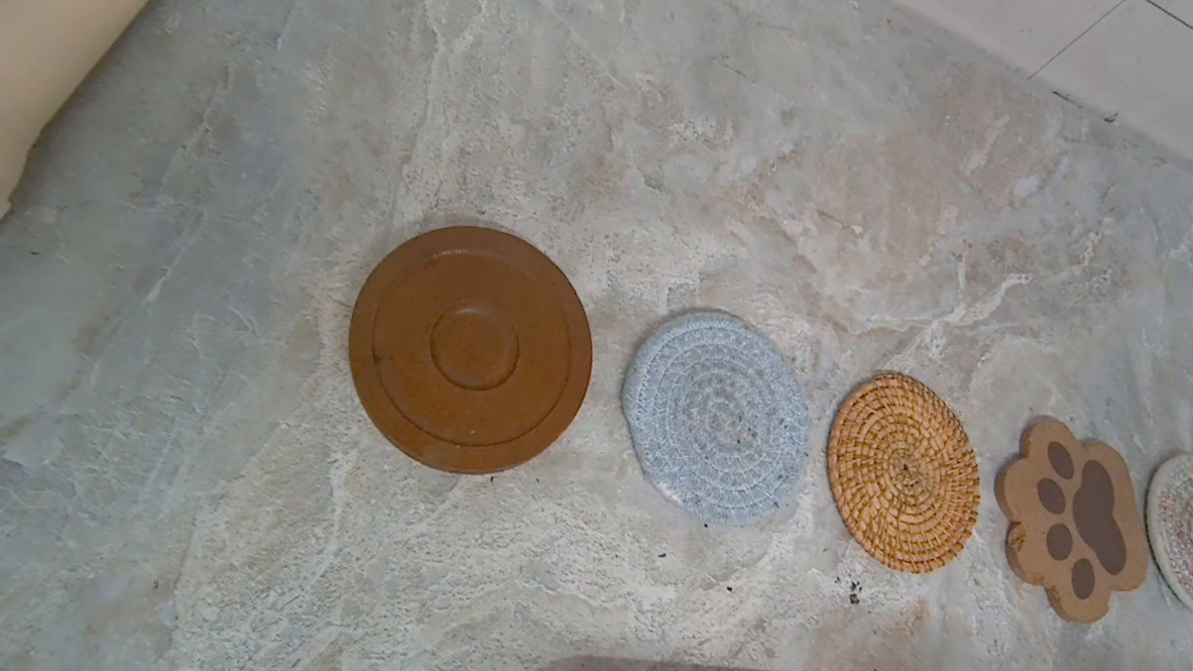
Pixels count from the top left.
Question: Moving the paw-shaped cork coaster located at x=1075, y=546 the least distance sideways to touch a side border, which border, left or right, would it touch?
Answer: Right.

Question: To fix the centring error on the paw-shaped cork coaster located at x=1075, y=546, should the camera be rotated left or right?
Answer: Right.

